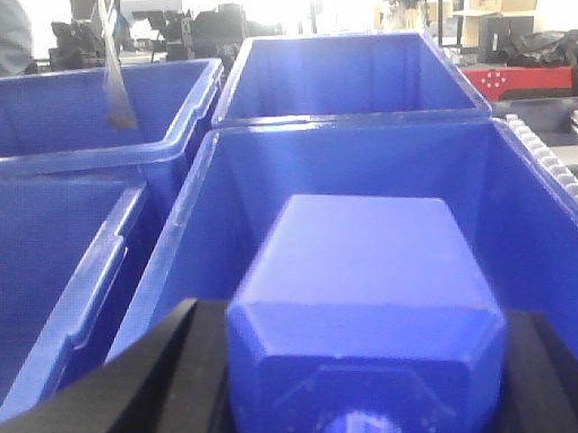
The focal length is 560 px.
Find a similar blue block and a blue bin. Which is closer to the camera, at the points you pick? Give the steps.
Similar blue block: pixel (365, 319), depth ≈ 8.2 cm
Blue bin: pixel (328, 78), depth ≈ 104.9 cm
Depths: 8.2 < 104.9
Answer: similar blue block
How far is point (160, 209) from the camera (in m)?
0.568
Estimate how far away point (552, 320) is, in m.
0.490
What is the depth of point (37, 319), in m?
0.595
